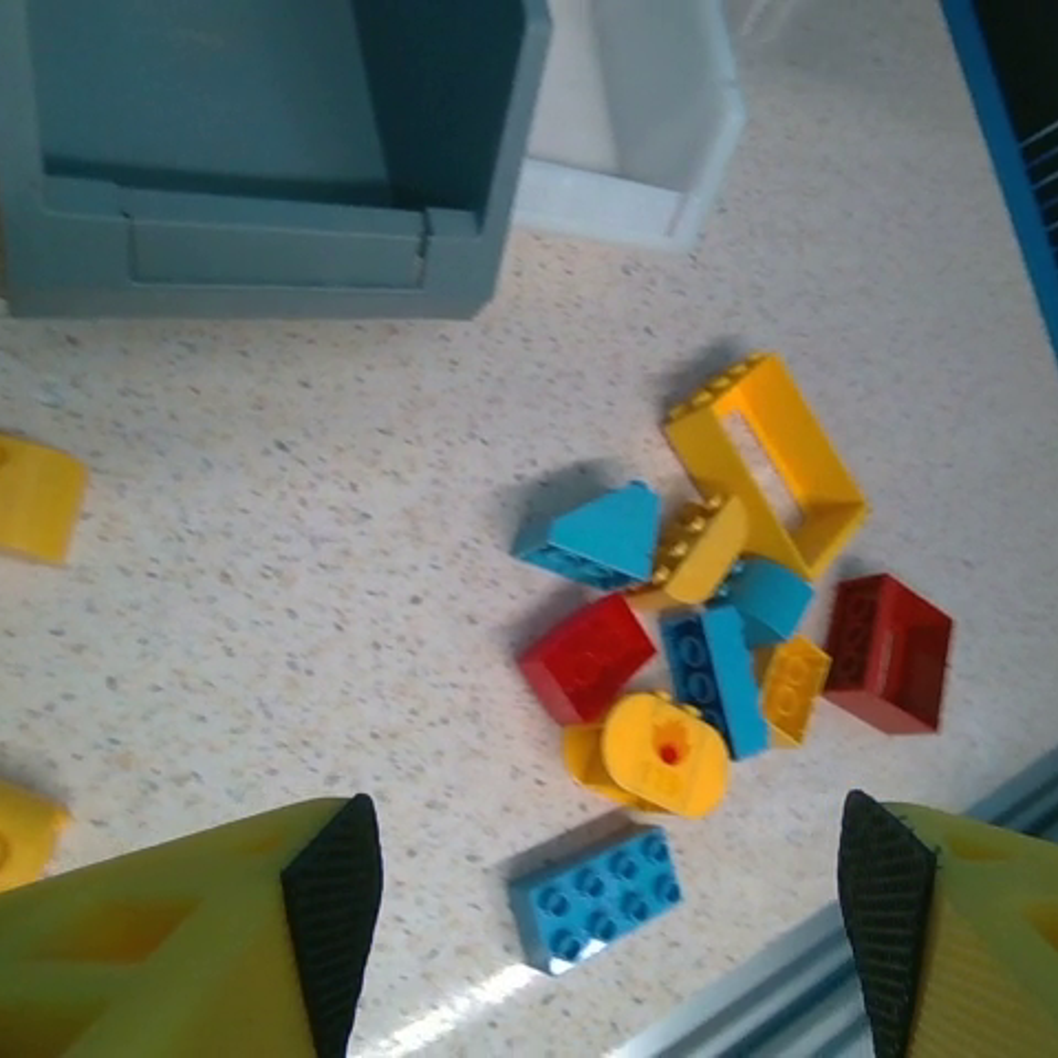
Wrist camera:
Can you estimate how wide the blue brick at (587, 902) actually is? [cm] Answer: 3.3
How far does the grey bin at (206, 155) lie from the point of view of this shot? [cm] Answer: 31.3
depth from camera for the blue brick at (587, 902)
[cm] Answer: 31.7
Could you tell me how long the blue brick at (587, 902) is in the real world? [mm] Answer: 65
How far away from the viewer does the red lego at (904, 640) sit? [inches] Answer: 18.2
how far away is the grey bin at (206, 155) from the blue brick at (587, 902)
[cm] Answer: 31.0
